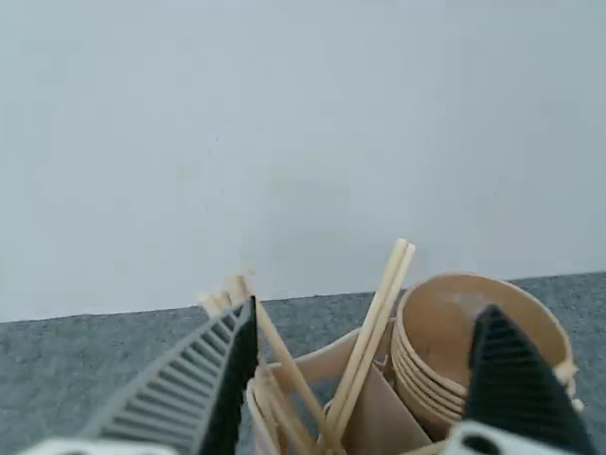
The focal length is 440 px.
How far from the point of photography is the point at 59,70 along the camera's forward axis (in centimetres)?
31.5

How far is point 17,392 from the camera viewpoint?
360 mm

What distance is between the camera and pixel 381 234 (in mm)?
448

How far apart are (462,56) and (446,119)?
0.052 m

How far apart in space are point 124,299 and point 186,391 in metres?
0.404

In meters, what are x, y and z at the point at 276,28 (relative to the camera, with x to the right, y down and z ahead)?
(-0.019, -0.141, 0.317)

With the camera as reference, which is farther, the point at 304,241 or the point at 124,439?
the point at 304,241

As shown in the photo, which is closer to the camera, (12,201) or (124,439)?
(124,439)

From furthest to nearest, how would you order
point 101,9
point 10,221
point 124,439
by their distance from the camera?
point 10,221 → point 101,9 → point 124,439

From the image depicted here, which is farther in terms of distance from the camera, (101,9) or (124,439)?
(101,9)

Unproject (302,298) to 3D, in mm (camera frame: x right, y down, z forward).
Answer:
(-1, 72, 452)

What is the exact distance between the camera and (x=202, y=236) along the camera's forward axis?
0.422m

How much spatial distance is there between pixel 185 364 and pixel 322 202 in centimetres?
33.4

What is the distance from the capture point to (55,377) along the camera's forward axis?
0.372 metres

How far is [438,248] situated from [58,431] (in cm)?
37.7

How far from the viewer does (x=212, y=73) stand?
33.1cm

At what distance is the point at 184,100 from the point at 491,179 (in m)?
0.283

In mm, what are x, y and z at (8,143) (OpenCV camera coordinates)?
(-225, -64, 342)

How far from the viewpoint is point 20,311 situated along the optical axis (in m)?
0.443

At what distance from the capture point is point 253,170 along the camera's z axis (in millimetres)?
387

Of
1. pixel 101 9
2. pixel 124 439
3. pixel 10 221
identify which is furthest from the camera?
pixel 10 221

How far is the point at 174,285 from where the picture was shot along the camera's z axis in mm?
452

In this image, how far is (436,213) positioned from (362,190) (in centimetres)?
8.3
